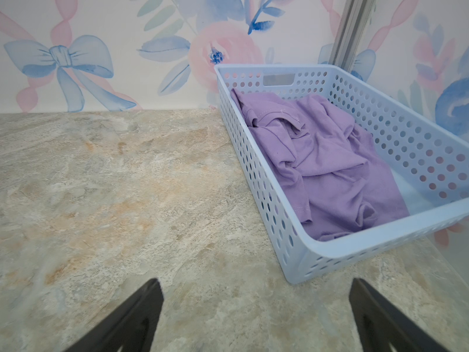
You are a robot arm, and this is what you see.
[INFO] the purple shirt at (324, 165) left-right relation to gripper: right
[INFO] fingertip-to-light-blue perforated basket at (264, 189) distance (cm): 11.0
